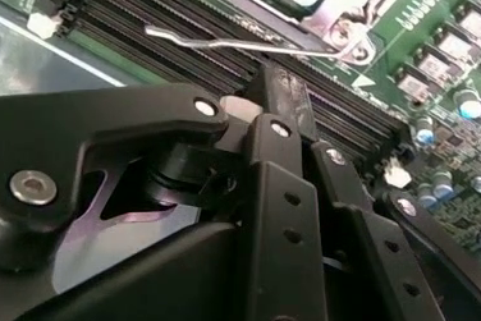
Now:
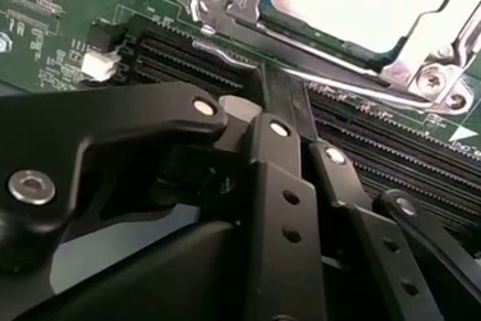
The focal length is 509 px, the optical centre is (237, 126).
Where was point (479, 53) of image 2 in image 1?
[382, 16]
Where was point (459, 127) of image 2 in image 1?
[361, 75]
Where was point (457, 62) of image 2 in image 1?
[365, 21]
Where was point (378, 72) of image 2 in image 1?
[299, 21]
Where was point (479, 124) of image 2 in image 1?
[376, 75]
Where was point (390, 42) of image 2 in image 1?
out of view
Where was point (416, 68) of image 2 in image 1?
[331, 22]
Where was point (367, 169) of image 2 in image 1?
hidden
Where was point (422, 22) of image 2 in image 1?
out of view
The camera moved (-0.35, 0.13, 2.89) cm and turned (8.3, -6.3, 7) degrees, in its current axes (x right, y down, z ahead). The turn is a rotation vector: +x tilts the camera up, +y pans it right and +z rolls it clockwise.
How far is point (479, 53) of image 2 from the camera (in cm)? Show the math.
Match in image 1: (382, 16)
Lens distortion: small
Without the rotation = (382, 16) rotated by (-8.3, 6.3, -7) degrees = (430, 68)
Parallax in x = 430 - 479 = -49 px
Pixels from centre = 430 - 237 = 193 px
Depth = (focal length * move right - pixels from centre * move ahead) / parallax = (509 * (-0.35) - 193 * 2.89) / (-49) = (-178.15 - 557.77) / (-49) = -735.92 / (-49) = 15.0 cm
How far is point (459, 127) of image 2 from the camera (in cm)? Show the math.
Match in image 1: (361, 75)
Lens distortion: small
Without the rotation = (361, 75) rotated by (-8.3, 6.3, -7) degrees = (418, 130)
Parallax in x = 418 - 459 = -41 px
Pixels from centre = 418 - 237 = 181 px
Depth = (focal length * move right - pixels from centre * move ahead) / parallax = (509 * (-0.35) - 181 * 2.89) / (-41) = (-178.15 - 523.09) / (-41) = -701.24 / (-41) = 17.1 cm
